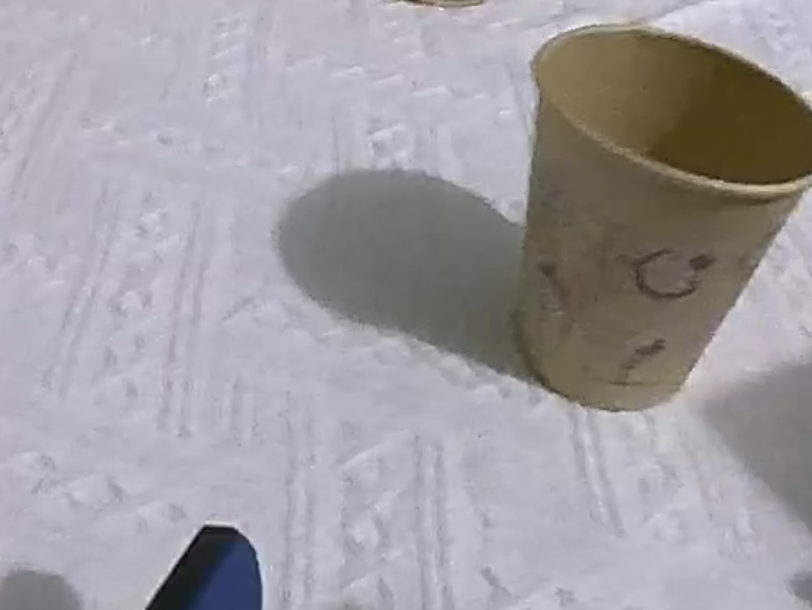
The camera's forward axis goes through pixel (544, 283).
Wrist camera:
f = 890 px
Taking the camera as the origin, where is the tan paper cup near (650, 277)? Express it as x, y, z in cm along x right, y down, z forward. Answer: (2.6, -0.6, 20.7)
